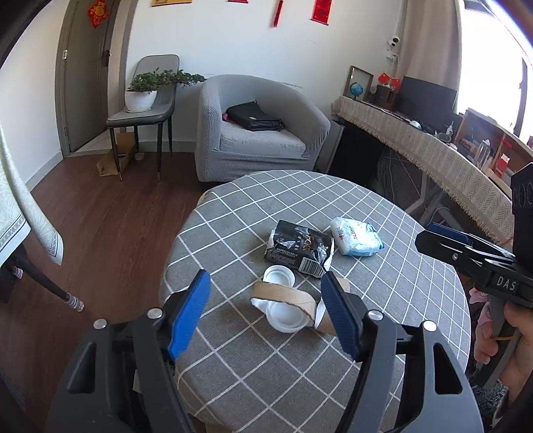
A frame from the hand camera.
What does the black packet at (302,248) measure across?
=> 72 millimeters
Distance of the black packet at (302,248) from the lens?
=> 222 millimeters
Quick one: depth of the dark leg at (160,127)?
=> 988 millimeters
